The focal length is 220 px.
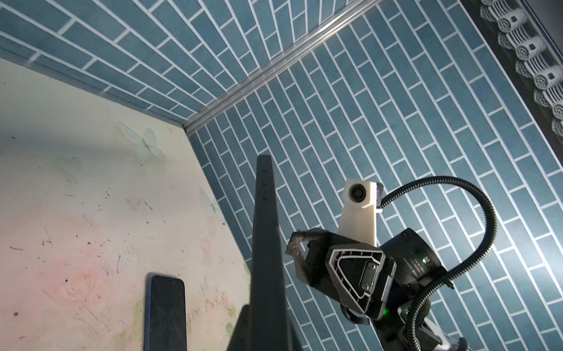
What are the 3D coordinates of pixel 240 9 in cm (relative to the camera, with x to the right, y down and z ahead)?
(-8.8, -32.0, 46.1)

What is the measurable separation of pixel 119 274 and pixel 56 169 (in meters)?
0.157

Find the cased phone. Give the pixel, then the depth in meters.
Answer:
(166, 322), 0.304 meters

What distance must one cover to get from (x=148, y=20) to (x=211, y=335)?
0.541 meters

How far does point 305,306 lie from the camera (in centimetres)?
69.2

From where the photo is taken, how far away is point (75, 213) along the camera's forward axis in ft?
0.858

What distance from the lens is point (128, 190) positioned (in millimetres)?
360

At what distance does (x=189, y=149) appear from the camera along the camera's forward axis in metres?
0.647

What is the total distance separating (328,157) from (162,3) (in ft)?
1.690

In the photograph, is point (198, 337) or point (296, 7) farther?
point (296, 7)

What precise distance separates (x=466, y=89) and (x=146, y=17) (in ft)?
2.475

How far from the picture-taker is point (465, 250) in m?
0.622

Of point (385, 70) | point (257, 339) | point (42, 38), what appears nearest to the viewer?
point (257, 339)

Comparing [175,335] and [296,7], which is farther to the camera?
[296,7]

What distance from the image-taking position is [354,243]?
0.234 m

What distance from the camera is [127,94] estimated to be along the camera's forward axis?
48.3 cm

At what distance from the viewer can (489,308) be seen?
0.614m

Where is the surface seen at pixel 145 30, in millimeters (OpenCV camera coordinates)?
(-246, -243, 384)
